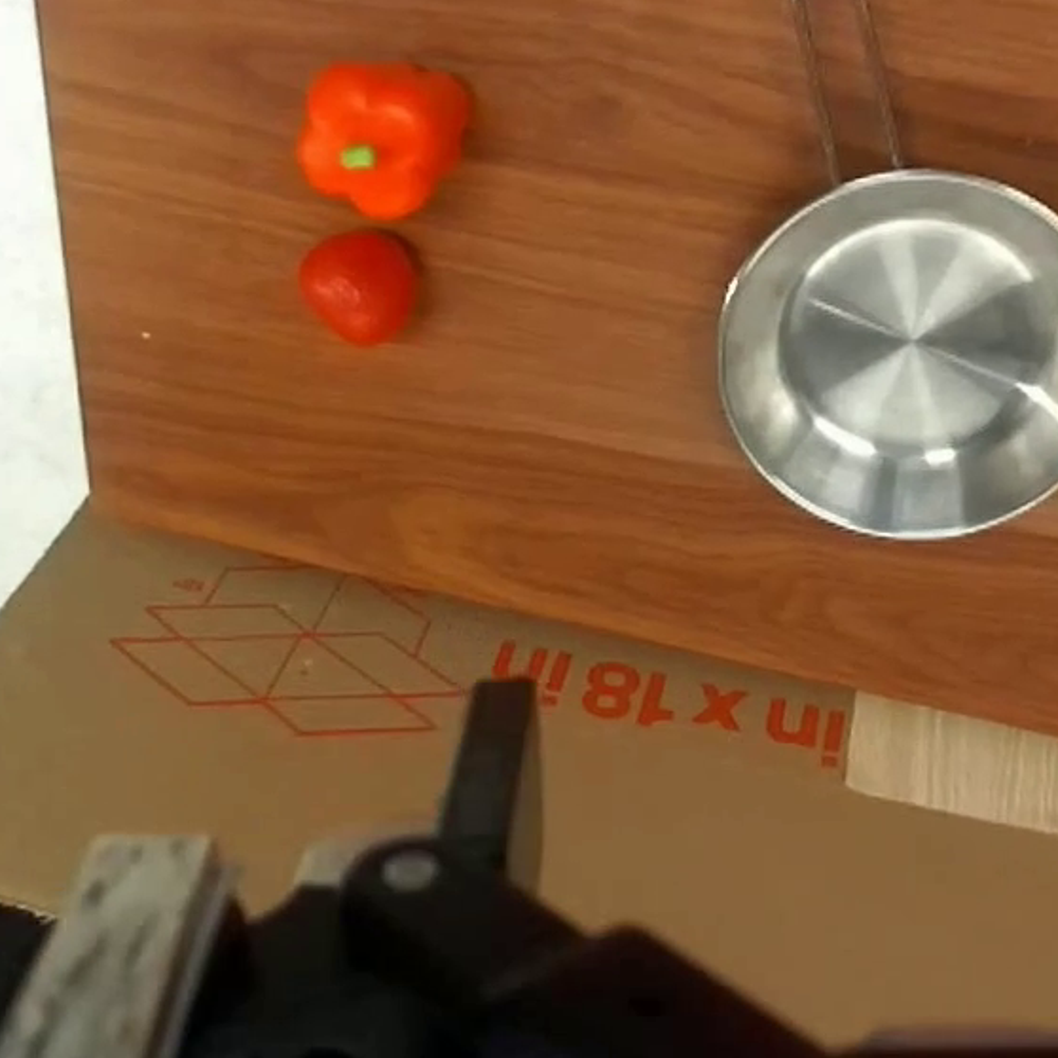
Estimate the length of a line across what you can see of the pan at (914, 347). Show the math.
Real size ≈ 11.7 cm
Edges: (721, 400), (989, 179)
Apparent size = √((989 - 721)² + (400 - 179)²) = 347 px
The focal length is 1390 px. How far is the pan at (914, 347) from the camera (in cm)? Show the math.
Depth = focal length · real size / apparent size = 1390 · 11.7 / 347 = 46.9 cm
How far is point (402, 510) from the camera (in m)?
0.58
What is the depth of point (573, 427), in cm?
54.3
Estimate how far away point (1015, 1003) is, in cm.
51.5
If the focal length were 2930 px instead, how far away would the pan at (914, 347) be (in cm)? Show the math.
Depth = focal length · real size / apparent size = 2930 · 11.7 / 347 = 98.8 cm
